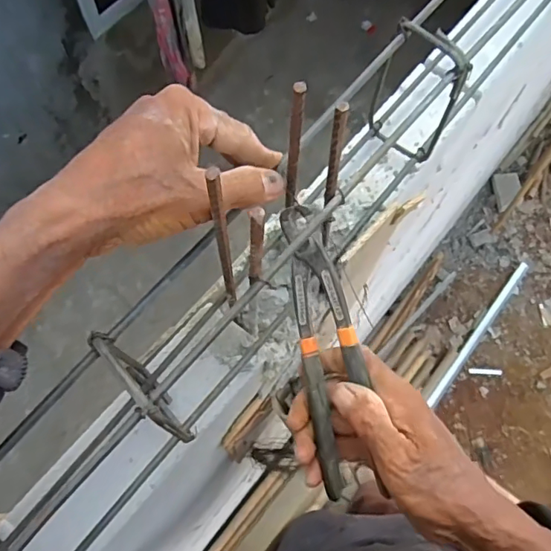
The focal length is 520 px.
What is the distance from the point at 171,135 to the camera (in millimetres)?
289

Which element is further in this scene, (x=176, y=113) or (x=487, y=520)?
(x=487, y=520)

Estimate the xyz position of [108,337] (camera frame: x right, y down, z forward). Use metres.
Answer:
(-0.104, 0.039, 0.321)

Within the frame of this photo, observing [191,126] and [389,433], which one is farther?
[389,433]

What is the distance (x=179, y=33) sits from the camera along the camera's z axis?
94.66 inches

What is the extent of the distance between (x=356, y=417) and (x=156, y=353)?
0.625ft

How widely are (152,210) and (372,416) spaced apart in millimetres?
198

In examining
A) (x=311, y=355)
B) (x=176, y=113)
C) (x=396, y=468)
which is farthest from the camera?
(x=311, y=355)

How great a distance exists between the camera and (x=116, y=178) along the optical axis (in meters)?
0.273

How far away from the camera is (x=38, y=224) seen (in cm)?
25.7

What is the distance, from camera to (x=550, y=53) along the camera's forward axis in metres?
1.939

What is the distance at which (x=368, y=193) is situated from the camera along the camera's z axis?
0.500 m

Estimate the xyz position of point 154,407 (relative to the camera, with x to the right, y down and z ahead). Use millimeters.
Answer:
(-71, 78, 302)

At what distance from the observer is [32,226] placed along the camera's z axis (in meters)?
0.255

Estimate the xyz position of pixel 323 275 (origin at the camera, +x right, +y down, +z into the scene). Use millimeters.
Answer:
(35, 1, 373)

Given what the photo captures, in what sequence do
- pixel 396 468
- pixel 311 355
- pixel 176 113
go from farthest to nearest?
1. pixel 311 355
2. pixel 396 468
3. pixel 176 113

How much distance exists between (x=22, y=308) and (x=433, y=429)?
0.261 metres

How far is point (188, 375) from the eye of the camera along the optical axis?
43.8 cm

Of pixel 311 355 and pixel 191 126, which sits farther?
pixel 311 355

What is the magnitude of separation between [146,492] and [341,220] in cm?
28.4

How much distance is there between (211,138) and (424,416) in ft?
0.748

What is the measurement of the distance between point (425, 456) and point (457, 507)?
0.038 m

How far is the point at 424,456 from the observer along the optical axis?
32.9 cm
